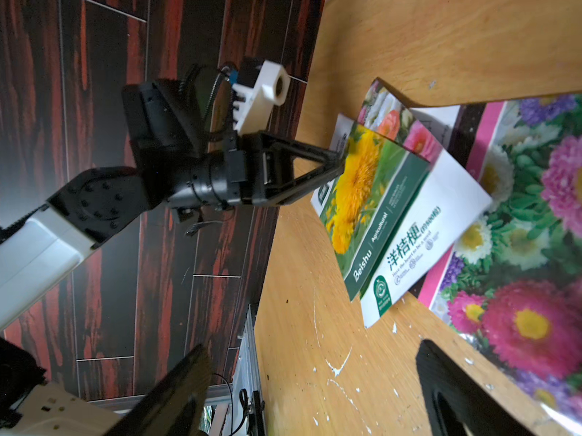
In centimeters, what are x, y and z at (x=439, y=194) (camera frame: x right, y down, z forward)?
(8.9, -1.3, 14.0)

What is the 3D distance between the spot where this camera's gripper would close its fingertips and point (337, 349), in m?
0.164

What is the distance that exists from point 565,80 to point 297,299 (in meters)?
0.321

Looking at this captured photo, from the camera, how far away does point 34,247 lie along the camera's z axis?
0.235 meters

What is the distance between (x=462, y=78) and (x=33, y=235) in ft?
1.171

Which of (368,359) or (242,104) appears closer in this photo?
(368,359)

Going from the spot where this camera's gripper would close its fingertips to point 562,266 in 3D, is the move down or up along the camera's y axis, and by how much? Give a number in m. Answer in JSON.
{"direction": "up", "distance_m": 0.032}

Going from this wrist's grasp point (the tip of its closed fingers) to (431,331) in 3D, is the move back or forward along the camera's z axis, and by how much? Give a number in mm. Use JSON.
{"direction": "forward", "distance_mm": 47}

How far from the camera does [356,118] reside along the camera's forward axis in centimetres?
25.2

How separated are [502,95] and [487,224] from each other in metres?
0.063

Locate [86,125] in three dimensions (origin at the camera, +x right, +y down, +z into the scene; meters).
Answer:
(-0.358, -0.153, 0.455)

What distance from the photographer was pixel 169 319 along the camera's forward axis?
640 millimetres

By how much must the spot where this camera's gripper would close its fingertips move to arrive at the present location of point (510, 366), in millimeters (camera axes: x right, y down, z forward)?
(91, 12, 7)

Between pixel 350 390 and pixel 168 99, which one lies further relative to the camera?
pixel 168 99

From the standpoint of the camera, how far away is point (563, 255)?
9.0cm

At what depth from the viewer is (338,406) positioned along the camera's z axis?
223mm

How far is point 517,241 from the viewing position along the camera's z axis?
0.344ft

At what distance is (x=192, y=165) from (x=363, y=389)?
9.45 inches

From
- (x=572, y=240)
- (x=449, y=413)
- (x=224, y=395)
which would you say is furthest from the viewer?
(x=224, y=395)

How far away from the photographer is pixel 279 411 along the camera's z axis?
0.369 meters

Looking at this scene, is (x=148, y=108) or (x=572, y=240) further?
(x=148, y=108)

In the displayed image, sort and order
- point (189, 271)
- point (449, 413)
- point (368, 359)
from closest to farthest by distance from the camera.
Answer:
point (449, 413), point (368, 359), point (189, 271)

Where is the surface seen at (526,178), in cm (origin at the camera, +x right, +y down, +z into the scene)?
(10.8, -1.7, 10.4)

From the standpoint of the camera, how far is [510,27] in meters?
0.118

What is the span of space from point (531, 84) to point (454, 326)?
118 millimetres

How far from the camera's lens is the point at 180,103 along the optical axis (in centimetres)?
23.9

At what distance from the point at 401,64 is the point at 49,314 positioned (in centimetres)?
77.3
